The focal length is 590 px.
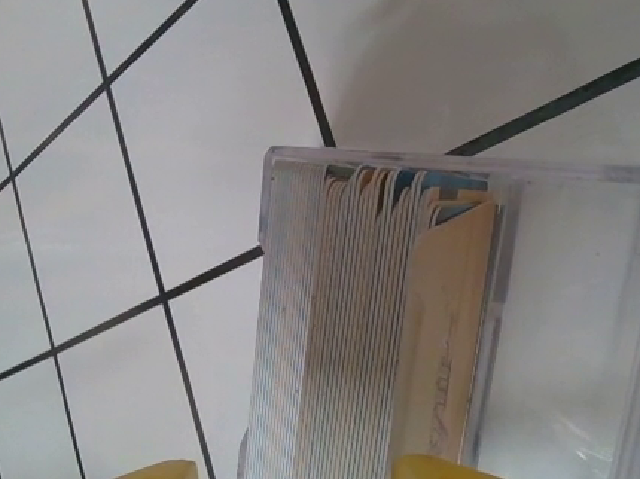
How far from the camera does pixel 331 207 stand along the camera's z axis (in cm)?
11.0

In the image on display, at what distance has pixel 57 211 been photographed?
0.29m

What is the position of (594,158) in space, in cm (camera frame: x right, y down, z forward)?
(6.5, -1.9, 14.4)

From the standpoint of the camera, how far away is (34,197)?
0.991 feet

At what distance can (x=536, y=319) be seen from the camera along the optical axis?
0.484 ft

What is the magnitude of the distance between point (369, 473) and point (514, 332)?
64mm

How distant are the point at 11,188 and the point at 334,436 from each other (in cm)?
28.1

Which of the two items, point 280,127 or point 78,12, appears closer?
point 280,127

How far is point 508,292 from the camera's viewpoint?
0.492 ft

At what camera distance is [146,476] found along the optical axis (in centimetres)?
7.9

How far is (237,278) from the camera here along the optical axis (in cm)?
21.5

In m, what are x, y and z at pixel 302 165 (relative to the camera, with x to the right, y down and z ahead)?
(-0.004, -0.015, 0.123)

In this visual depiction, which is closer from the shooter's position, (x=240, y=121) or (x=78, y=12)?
(x=240, y=121)

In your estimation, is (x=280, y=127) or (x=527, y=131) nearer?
(x=527, y=131)

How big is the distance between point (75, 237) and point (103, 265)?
0.087 ft

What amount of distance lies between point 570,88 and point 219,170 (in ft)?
0.40

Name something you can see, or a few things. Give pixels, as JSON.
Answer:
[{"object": "tan-gold card", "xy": [460, 317]}]

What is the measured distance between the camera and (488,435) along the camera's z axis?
0.15 m
